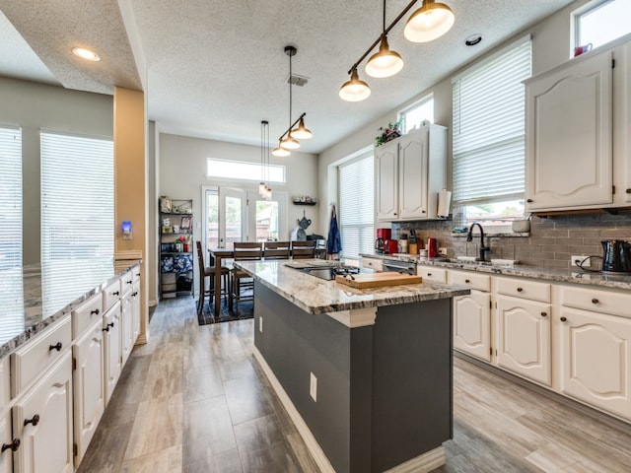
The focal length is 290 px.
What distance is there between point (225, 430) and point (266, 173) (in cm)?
529

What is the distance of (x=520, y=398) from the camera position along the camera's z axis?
80.6 inches

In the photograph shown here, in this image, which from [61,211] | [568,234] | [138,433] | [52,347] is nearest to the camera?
[52,347]

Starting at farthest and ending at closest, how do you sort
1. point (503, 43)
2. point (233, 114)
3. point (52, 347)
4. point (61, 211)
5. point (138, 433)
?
point (233, 114) > point (61, 211) > point (503, 43) > point (138, 433) > point (52, 347)

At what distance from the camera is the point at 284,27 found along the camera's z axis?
263cm

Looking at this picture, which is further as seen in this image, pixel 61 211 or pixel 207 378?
pixel 61 211

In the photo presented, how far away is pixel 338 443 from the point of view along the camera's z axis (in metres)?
1.29

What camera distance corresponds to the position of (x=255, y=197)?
619cm

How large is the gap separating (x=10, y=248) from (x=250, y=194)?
3677 millimetres

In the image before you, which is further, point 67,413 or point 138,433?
point 138,433

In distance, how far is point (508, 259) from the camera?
9.10 feet

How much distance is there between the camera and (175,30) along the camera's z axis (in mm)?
2686

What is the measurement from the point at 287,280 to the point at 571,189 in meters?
2.13

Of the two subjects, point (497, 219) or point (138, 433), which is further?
point (497, 219)

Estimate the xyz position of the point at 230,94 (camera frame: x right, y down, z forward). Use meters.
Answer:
(-1.16, -1.94, 3.92)

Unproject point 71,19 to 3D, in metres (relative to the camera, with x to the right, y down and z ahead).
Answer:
(-1.70, -1.51, 2.01)

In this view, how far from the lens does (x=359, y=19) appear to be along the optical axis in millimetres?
2533

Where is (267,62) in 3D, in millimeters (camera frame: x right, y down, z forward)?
(-528, -1923, 3186)

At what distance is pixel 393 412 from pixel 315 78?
11.5 ft

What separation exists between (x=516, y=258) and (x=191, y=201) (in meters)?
5.23

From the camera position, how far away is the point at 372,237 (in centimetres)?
527

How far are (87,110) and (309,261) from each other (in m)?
3.74

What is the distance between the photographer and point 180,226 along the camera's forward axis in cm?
539
